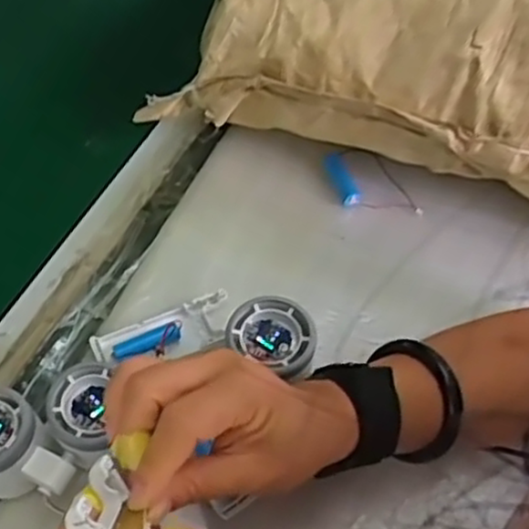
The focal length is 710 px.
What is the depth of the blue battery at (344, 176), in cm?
56.8
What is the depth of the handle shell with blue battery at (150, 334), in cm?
51.2
